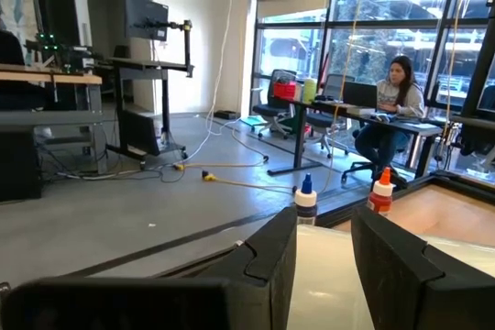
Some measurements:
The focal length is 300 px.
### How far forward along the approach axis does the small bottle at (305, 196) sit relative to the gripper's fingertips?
24.8 centimetres

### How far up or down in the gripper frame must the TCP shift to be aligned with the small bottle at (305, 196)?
down: 10.8 centimetres

